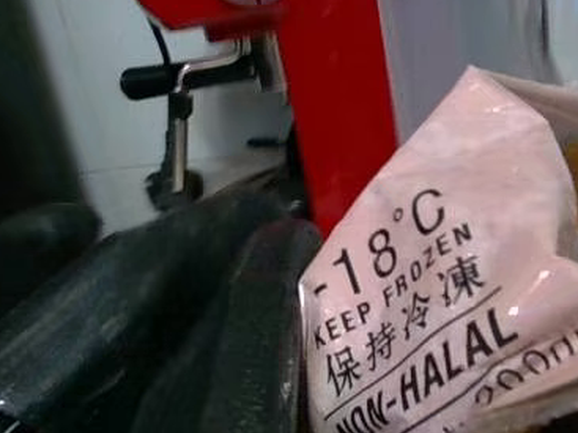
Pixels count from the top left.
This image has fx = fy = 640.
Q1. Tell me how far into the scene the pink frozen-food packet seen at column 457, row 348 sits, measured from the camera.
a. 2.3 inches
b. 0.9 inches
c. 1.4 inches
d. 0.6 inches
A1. a

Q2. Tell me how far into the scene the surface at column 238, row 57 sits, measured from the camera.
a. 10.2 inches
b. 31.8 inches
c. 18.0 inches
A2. c

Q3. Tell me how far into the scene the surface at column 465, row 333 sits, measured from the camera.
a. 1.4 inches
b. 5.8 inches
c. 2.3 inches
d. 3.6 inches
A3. c

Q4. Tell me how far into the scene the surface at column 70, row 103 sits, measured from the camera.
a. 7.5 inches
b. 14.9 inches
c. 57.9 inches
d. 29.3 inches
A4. d

